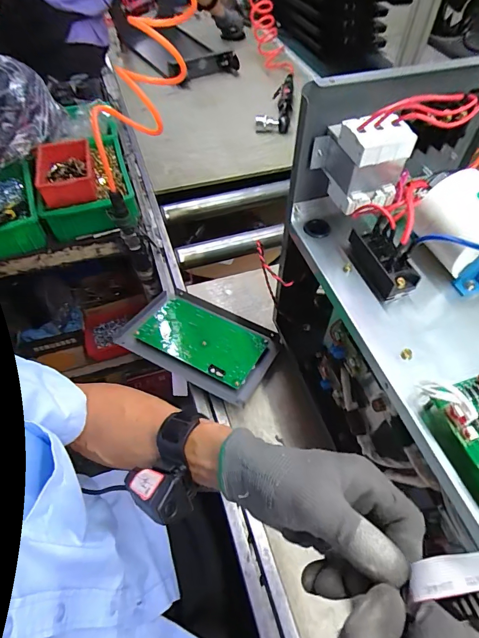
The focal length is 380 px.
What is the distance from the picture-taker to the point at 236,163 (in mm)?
924

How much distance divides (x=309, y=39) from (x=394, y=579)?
1.69 metres

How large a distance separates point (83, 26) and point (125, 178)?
658 millimetres

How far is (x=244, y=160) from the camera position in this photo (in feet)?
3.03

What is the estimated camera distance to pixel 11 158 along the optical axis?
0.72 metres

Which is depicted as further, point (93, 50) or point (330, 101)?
point (93, 50)

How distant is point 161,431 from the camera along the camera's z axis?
351mm

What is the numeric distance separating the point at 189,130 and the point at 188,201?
0.794ft

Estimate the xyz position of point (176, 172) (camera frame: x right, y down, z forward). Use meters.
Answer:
(-0.152, -0.356, 0.916)

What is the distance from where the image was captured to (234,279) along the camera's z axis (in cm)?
71.1

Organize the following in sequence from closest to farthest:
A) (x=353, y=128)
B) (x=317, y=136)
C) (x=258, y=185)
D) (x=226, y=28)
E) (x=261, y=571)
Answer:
(x=353, y=128), (x=317, y=136), (x=261, y=571), (x=258, y=185), (x=226, y=28)

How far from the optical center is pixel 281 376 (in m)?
0.59

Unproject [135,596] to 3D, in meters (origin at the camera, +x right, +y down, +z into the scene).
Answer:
(-0.130, 0.347, 0.472)

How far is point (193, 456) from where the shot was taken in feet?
1.08

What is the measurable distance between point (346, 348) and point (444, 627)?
26.1 centimetres

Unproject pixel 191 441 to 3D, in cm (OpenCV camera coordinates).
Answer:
(-4.2, 10.8, 33.2)

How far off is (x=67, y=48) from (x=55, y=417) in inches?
47.04

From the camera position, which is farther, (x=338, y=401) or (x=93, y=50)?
(x=93, y=50)

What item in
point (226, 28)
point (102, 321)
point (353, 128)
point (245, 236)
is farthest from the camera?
point (226, 28)

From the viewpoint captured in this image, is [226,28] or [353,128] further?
[226,28]

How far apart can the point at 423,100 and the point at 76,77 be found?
110.0cm

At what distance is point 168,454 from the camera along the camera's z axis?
13.37 inches

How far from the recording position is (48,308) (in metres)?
1.08
